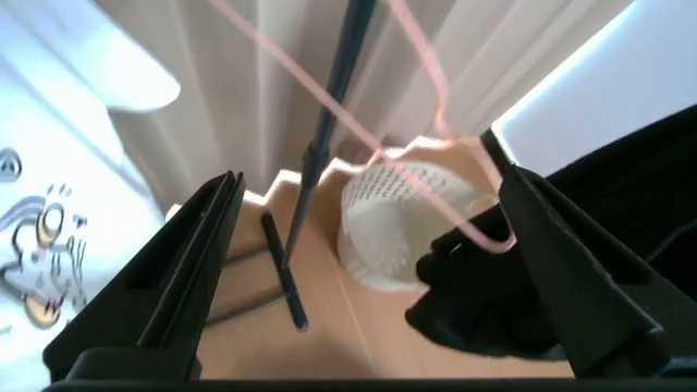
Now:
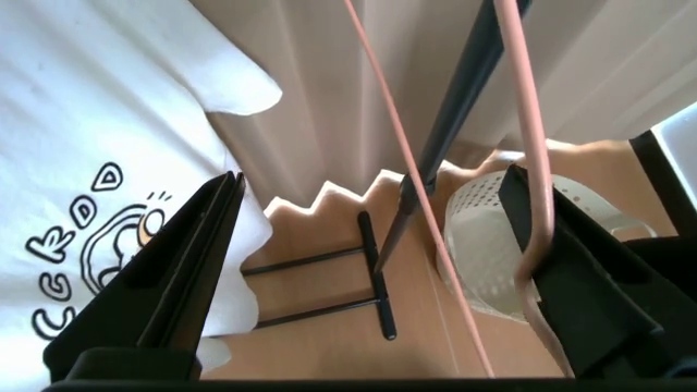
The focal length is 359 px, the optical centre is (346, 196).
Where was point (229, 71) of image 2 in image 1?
[130, 67]
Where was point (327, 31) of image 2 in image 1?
[221, 34]
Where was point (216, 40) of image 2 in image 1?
[119, 38]
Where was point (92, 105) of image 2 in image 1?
out of view
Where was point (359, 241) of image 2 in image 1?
[264, 241]
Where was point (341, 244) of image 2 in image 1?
[247, 247]
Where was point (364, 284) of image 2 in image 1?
[273, 282]
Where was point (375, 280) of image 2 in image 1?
[283, 276]
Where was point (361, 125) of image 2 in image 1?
[258, 124]
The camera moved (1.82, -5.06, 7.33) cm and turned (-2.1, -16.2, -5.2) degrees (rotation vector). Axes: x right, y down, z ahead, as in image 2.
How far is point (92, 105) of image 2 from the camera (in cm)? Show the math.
Match in image 1: out of view, so can't triangulate
Depth ≈ 31.6 cm
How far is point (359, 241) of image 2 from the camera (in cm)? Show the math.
Match in image 1: (264, 241)
Lens distortion: small
Corrected for the turn = (264, 241) rotated by (2.1, 16.2, 5.2) degrees = (364, 224)
Disparity in y = 224 - 241 = -17 px
Pixels from centre = 224 - 196 = 28 px
Depth = (focal length · move down - pixels from centre · move ahead) / disparity = (359 · (-5.06) - 28 · 7.33) / (-17) = (-1816.54 - 205.24) / (-17) = -2021.78 / (-17) = 118.9 cm
